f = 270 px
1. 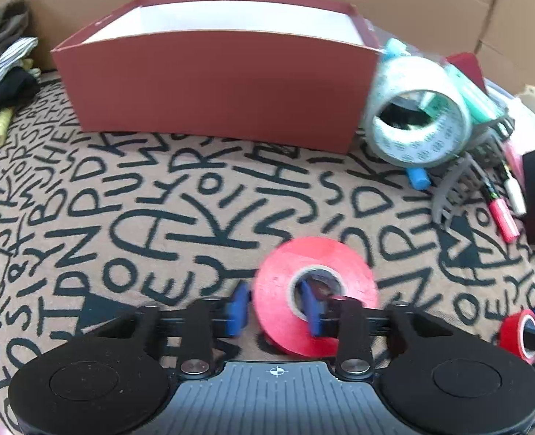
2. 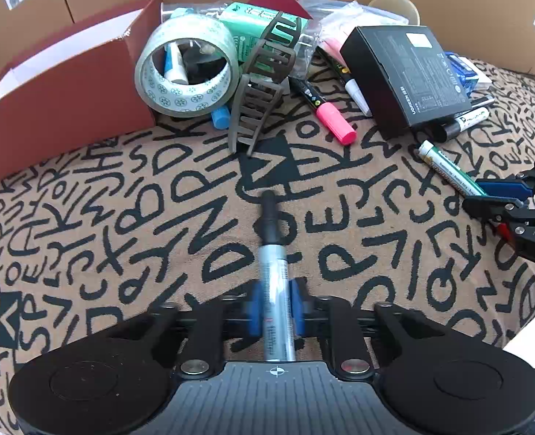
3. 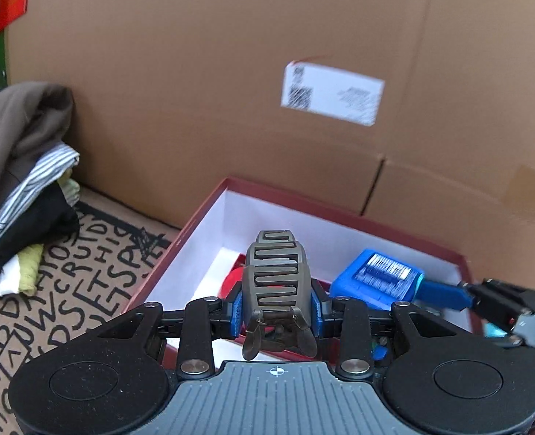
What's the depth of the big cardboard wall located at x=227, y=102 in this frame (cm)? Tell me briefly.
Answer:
Estimated at 23.7 centimetres.
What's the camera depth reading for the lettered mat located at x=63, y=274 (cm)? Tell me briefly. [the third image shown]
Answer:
Depth: 27.2 centimetres.
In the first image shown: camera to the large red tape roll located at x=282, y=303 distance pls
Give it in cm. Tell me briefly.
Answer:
13.7 centimetres, roughly.
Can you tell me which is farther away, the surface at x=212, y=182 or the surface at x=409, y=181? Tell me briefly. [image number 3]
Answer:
The surface at x=212, y=182, by depth.
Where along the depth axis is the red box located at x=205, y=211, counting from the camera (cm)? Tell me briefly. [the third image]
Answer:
About 25.5 centimetres from the camera.
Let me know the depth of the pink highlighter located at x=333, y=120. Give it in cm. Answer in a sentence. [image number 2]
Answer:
I'd say 22.2 centimetres.
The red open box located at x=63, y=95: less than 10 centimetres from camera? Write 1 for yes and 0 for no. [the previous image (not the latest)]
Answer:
0
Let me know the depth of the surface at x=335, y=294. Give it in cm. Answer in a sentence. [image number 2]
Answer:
The depth is 16.3 centimetres.
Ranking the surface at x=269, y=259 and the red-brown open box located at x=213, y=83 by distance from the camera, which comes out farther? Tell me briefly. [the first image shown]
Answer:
Looks like the red-brown open box located at x=213, y=83.
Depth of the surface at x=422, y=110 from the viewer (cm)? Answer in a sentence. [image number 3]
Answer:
It's about 18.8 centimetres away.
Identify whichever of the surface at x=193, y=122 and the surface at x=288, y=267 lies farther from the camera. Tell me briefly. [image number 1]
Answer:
The surface at x=193, y=122.
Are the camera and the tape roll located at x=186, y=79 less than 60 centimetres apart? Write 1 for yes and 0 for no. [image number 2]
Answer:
1
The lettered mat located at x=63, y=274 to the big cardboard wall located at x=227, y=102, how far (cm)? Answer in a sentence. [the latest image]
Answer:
It comes to 28.9 centimetres.
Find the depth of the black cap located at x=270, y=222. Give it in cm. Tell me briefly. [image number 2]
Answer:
About 18.0 centimetres from the camera.
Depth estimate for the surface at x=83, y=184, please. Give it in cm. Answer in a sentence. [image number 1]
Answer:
The surface at x=83, y=184 sits about 20.9 centimetres away.
